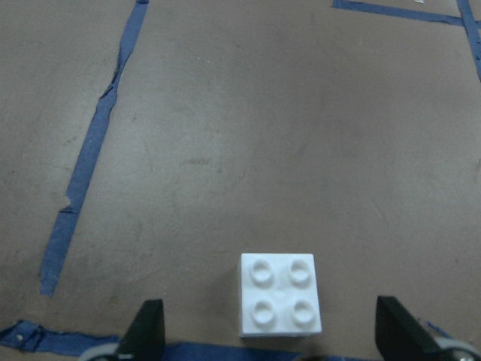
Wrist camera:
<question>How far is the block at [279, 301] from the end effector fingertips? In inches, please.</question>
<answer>Something like 0.8 in.</answer>
